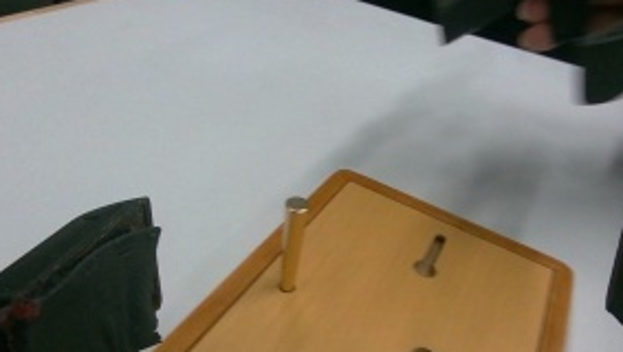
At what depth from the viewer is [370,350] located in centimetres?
16.1

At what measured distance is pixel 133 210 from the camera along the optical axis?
0.085 meters

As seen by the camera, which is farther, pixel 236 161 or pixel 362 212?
pixel 236 161

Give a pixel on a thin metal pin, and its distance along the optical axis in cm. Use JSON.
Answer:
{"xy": [293, 243], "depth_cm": 16.5}

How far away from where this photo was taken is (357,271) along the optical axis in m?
0.190

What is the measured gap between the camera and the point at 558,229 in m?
0.259

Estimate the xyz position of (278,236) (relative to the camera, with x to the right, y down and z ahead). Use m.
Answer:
(-0.014, 0.026, 0.203)

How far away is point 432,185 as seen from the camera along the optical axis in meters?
0.280

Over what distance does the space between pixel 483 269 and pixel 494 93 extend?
24.1 centimetres

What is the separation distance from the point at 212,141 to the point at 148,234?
0.208 m

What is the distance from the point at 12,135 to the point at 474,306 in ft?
0.840

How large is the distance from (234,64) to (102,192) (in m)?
0.171

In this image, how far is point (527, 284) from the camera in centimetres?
19.4

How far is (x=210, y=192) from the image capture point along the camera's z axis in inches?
9.92

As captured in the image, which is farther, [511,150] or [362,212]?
[511,150]

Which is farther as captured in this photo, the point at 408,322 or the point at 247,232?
the point at 247,232

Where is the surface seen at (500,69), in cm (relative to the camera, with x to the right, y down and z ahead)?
(17.9, -10.0, 44.5)

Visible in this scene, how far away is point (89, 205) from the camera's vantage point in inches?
9.20
